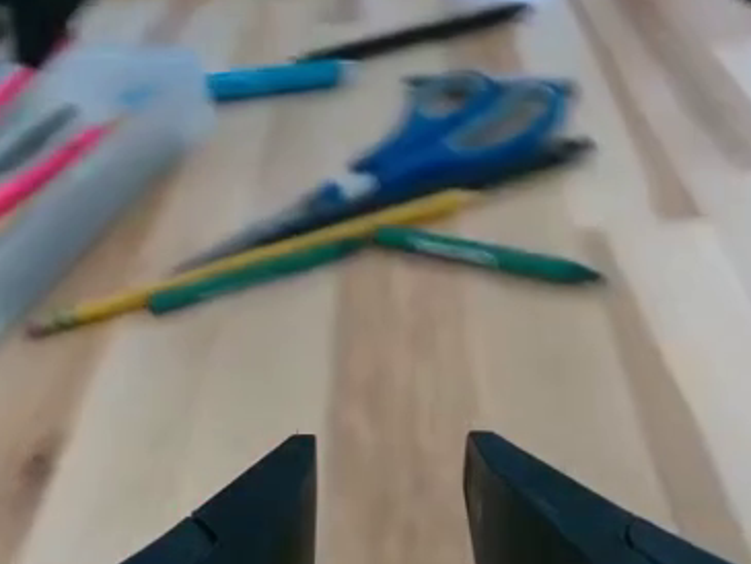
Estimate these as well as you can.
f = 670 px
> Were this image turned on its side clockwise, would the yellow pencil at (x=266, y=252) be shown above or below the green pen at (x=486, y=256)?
above
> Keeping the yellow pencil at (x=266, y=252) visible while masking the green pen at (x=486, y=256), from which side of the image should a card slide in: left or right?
right
